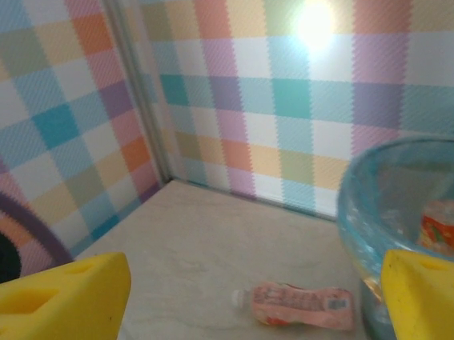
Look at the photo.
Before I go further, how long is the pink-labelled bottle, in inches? 8.1 inches
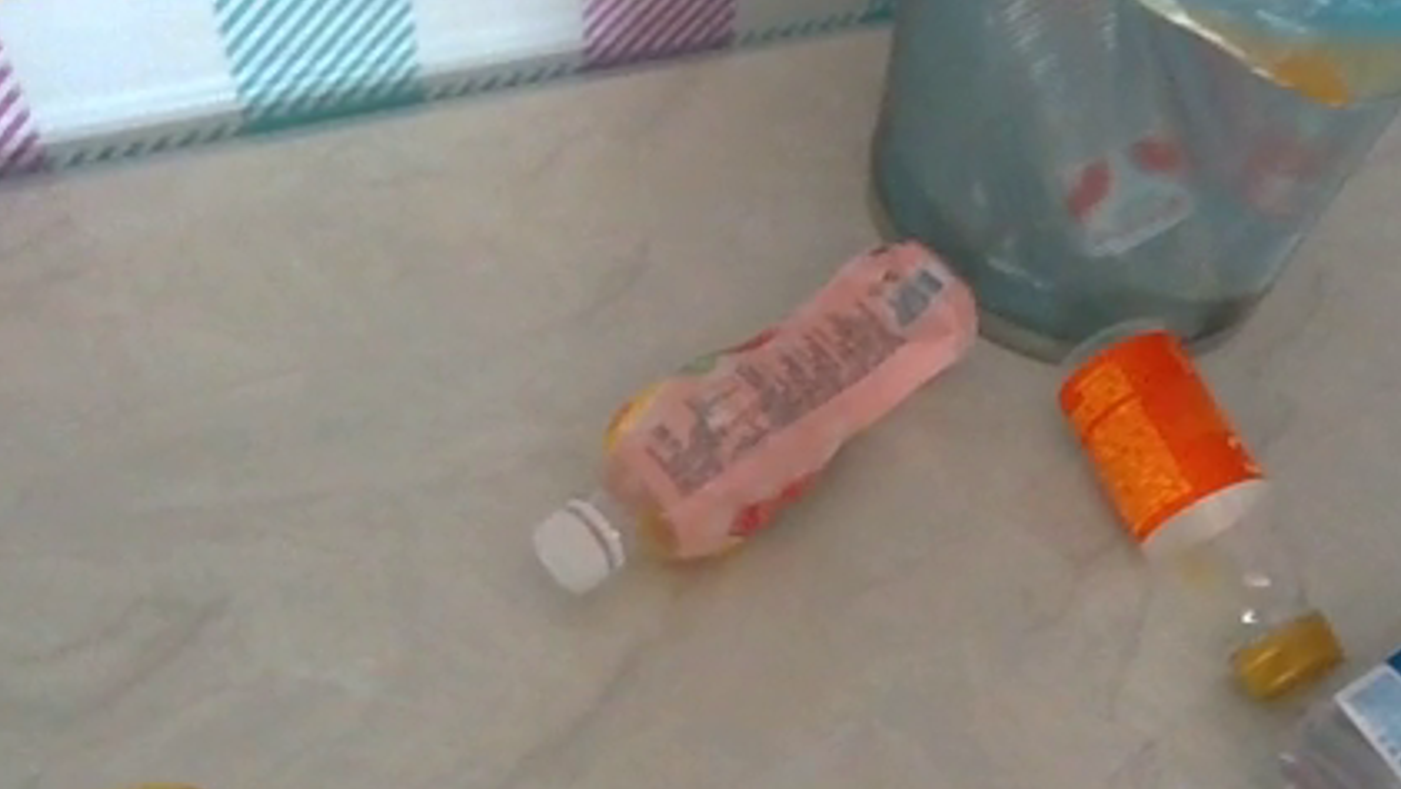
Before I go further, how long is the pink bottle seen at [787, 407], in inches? 8.2 inches
